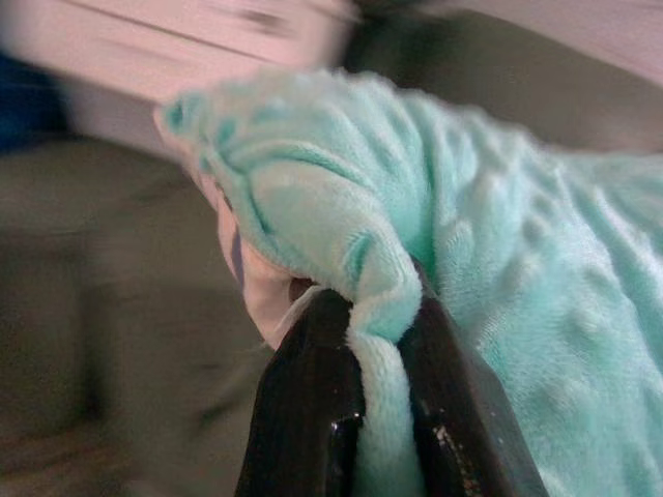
1. Which one is more distant from the lens: pixel (405, 265) or pixel (310, 167)?
pixel (310, 167)
2. Which one is more distant from the lens: pixel (376, 16) or pixel (594, 367)?
pixel (376, 16)
3. Does pixel (374, 250) fall at a range of less than 10 cm from the camera? Write 1 for yes and 0 for no.
1
4. Can you estimate how far pixel (330, 251) is from pixel (374, 250)?
~0.8 cm
5. Judging from the image, how far is pixel (310, 167) from pixel (594, 367)?
~7.7 cm
